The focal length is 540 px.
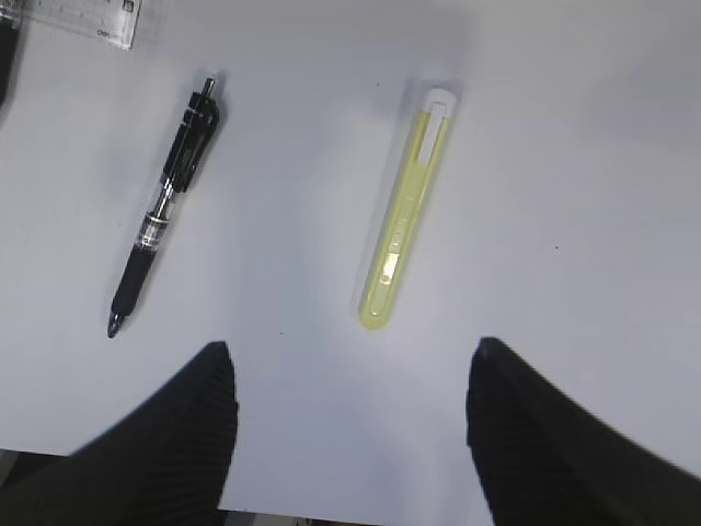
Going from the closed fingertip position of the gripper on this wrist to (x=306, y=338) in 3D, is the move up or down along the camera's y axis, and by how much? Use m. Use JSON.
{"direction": "down", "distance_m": 0.028}

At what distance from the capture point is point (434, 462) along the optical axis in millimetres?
311

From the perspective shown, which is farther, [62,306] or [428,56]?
[62,306]

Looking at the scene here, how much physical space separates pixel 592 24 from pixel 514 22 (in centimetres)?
3.6

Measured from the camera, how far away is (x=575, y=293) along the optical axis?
286 millimetres

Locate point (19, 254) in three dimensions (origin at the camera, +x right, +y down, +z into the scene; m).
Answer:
(-0.178, 0.007, 0.290)

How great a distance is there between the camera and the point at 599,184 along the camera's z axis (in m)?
0.273

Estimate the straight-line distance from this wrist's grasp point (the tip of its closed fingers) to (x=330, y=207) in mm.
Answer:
165

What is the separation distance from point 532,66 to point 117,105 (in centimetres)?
20.5

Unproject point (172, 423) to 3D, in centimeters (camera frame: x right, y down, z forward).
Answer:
(-2.7, 2.8, 8.3)

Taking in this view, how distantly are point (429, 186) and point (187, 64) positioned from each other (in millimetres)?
135

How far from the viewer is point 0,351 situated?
30.3 cm

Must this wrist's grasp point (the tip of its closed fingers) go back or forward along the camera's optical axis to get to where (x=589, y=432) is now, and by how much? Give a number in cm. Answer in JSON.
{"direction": "back", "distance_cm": 4.1}

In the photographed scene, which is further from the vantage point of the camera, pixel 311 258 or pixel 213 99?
pixel 311 258

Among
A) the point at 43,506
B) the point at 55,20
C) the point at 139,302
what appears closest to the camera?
the point at 43,506

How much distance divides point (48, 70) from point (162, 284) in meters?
0.120

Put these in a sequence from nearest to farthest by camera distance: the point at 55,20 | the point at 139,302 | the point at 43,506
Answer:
the point at 43,506, the point at 55,20, the point at 139,302

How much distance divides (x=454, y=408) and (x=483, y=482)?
0.663ft

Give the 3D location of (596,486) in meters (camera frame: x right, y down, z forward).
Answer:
(0.030, 0.030, 0.066)

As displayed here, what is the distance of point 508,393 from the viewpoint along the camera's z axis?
9.2cm

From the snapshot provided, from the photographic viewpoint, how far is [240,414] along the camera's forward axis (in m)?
0.308

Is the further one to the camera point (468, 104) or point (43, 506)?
point (468, 104)

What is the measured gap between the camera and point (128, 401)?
0.308 metres

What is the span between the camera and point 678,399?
297 mm

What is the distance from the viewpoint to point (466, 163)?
10.73 inches

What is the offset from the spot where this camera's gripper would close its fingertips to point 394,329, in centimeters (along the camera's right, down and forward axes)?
(2.4, 2.2, 17.3)

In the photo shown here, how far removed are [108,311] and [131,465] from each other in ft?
0.812
